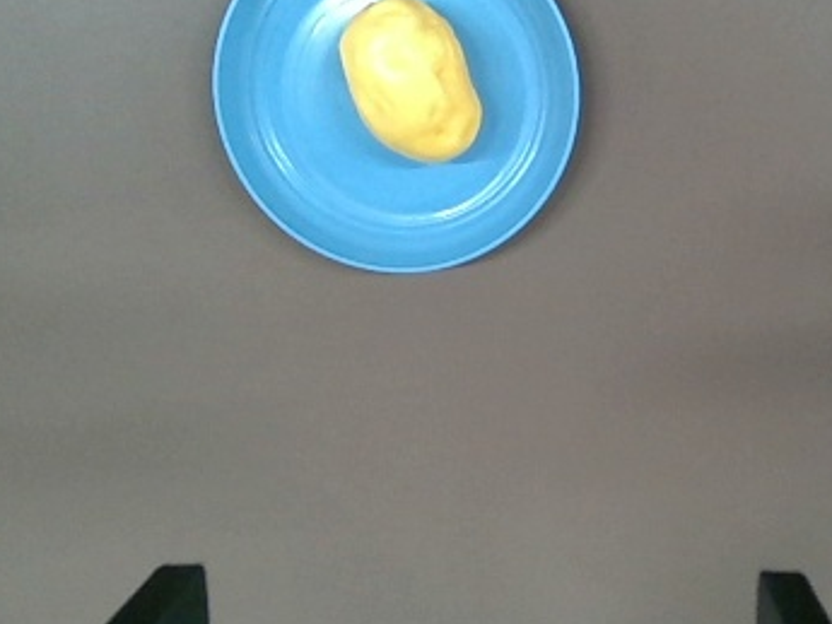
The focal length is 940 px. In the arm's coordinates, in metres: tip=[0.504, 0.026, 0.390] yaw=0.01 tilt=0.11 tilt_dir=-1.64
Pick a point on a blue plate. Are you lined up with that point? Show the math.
Blue plate: pixel (379, 210)
Where the gripper would land: (532, 209)
Offset right in the picture ≈ -0.088 m
Offset up in the picture ≈ -0.001 m
Picture right, in the arm's axes = (cos(yaw), sin(yaw)) = (cos(0.01), sin(0.01)) = (1.000, 0.010)
Picture up, in the arm's axes = (-sin(yaw), cos(yaw)) = (-0.010, 1.000)
Move = offset right × picture right + offset up × picture up = -0.088 × (1.000, 0.010) + (-0.001) × (-0.010, 1.000) = (-0.088, -0.002) m
Target = tip + move = (0.504, 0.026) + (-0.088, -0.002) = (0.416, 0.024) m
Length of the move = √((-0.088)² + (-0.002)²) = 0.088 m
Lined up (within 0.02 m)? 0.088 ≥ 0.02, so no
